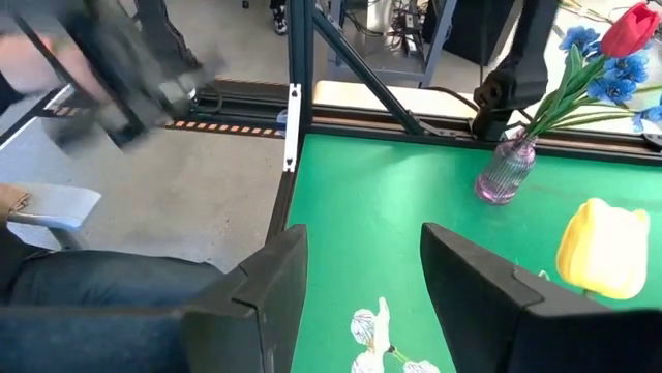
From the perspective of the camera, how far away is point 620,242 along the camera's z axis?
15.5cm

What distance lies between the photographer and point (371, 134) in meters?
0.650

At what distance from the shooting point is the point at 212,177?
164.8 centimetres

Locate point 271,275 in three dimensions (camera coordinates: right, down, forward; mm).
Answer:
(-12, 19, 70)

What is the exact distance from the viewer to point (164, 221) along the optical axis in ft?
4.825

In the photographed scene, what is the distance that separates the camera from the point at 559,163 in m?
0.642

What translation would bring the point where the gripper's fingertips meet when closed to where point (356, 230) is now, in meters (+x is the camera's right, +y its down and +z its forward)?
(0.030, 0.052, 0.405)

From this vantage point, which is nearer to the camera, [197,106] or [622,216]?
[622,216]

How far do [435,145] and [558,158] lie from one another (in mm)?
242

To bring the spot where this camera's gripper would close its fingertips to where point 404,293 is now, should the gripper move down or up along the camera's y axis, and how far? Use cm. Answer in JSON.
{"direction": "down", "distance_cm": 12.9}

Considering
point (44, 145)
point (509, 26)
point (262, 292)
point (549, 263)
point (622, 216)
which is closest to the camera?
point (262, 292)

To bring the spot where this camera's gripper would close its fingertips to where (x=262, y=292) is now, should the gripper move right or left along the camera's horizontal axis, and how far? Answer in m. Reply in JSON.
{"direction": "left", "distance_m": 0.023}

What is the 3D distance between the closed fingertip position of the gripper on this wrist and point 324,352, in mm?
340

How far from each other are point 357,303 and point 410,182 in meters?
0.240

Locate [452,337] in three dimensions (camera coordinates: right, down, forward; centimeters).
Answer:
(3.1, 3.9, 8.5)

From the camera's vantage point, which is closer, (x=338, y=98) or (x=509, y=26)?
(x=338, y=98)

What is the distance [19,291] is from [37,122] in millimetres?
1772

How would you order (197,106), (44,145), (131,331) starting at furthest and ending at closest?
(44,145), (197,106), (131,331)

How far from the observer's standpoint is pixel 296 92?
583mm

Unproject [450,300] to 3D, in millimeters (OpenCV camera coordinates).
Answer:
(31, 30, 86)

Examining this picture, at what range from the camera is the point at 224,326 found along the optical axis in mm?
45

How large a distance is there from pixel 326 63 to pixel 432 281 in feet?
6.811

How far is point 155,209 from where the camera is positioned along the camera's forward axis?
150.5 cm

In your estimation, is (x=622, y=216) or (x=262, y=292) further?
(x=622, y=216)

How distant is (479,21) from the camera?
93.59 inches

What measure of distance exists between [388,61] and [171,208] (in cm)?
148.1

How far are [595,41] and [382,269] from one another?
363 millimetres
